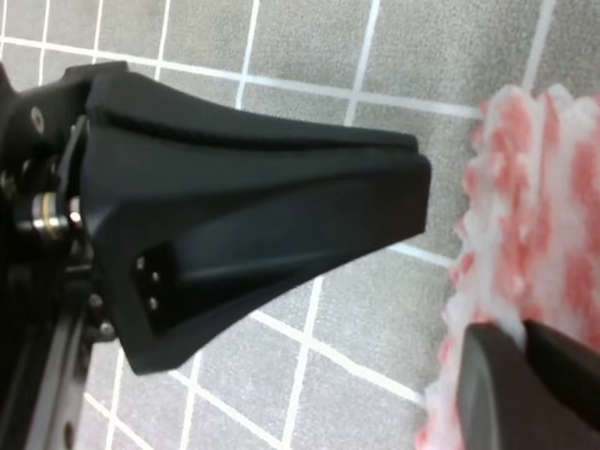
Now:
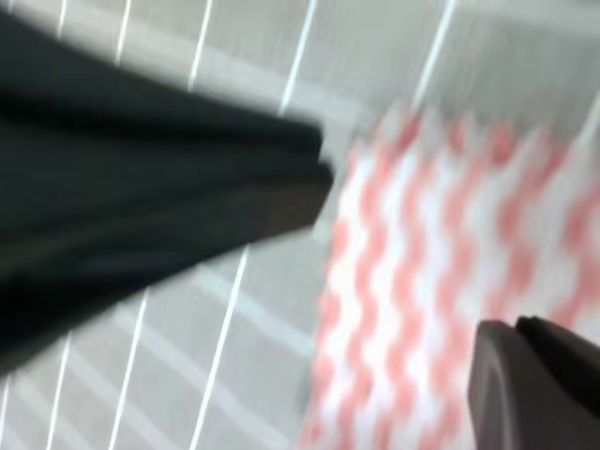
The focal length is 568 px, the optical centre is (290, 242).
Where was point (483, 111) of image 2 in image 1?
out of view
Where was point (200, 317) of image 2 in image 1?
[267, 348]
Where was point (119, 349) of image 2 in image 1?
[173, 393]
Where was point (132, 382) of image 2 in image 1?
[190, 432]
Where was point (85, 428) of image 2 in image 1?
out of view
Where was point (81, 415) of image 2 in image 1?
out of view
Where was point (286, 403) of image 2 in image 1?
out of view
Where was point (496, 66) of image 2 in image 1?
out of view
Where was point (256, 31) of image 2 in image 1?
out of view
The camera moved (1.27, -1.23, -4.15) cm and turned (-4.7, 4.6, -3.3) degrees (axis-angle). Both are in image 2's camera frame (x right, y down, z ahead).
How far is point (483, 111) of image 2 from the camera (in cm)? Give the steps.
Match in image 1: out of view, so can't triangulate
Depth by eye ≈ 16.4 cm
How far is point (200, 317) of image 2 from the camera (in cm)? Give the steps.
Match in image 1: (267, 348)
Lens distortion: small
With the camera's turn undone = (267, 348) rotated by (4.7, -4.6, 3.3) degrees = (217, 298)
Disparity in y = 298 − 317 = -19 px
Pixels from centre = 298 − 242 = 56 px
Depth = (focal length × move down − pixels from centre × move ahead) ÷ disparity = (568 × (-1.23) − 56 × (-4.15)) ÷ (-19) = (-698.64 − (-232.4)) ÷ (-19) = -466.24 ÷ (-19) = 24.5 cm
